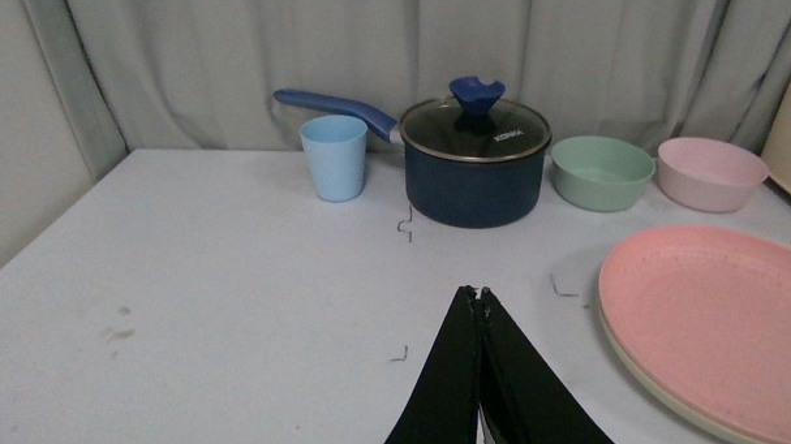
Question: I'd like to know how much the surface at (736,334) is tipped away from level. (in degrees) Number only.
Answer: 1

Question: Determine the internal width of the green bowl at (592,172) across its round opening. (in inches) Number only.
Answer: 4.4

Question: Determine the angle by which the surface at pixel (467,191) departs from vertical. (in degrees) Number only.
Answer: 6

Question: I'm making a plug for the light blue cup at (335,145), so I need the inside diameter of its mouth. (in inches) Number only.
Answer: 2.7

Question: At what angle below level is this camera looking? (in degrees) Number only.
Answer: 36

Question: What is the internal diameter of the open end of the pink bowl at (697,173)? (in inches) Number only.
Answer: 4.4

